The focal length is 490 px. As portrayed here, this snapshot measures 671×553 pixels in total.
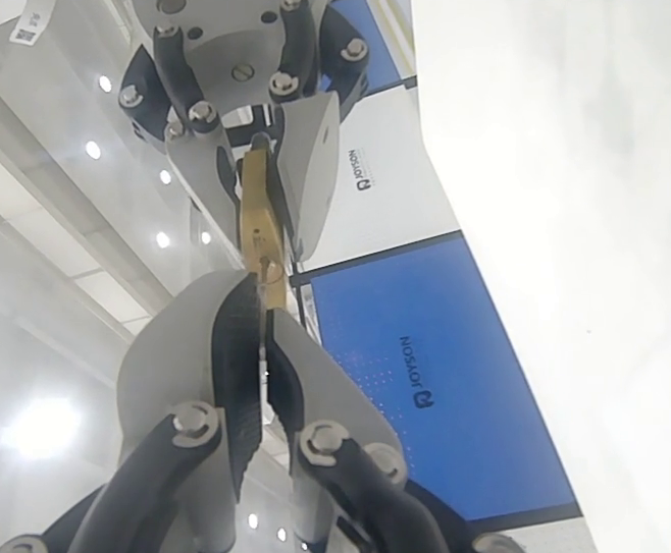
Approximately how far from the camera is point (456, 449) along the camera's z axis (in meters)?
2.154

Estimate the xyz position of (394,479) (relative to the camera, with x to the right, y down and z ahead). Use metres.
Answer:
(0.010, 0.036, 0.085)

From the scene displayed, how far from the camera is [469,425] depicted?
2207 mm

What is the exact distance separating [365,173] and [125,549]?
10.618 feet

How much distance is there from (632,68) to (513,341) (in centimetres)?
39.1

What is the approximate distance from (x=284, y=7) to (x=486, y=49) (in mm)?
340

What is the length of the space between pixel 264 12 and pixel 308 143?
0.199 feet

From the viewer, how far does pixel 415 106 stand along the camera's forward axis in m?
3.486

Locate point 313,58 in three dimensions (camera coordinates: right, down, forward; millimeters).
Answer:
(-8, -77, 178)

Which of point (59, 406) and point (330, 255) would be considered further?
point (59, 406)

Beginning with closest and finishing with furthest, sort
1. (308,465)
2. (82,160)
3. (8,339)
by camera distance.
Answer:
(308,465), (8,339), (82,160)

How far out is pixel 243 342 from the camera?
11.6 centimetres

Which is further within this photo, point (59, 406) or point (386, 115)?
point (59, 406)

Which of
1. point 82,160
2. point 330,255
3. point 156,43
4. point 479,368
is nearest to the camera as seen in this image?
point 156,43

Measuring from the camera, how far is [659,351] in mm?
300

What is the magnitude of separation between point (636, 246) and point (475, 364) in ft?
7.095

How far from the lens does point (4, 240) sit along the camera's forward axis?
393.4cm

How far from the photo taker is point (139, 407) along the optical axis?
95 mm

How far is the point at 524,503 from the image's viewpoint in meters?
1.993

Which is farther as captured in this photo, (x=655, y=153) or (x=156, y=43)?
(x=655, y=153)

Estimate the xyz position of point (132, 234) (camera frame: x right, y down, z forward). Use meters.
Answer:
(-2.354, -0.495, 5.472)

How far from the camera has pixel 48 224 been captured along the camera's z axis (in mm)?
4101

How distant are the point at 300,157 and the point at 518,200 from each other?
0.368 m
